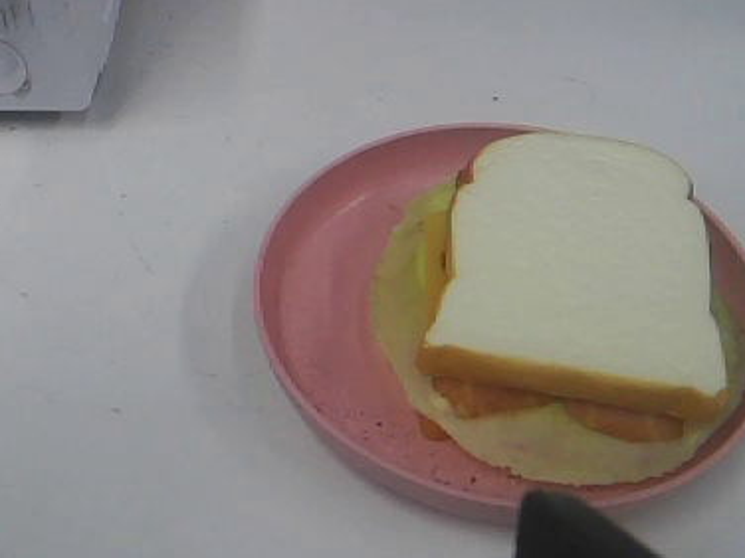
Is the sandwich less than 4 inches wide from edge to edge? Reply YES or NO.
NO.

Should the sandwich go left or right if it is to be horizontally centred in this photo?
Left.

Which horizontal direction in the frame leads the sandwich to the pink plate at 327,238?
Left.

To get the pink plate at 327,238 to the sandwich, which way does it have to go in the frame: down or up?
Down.

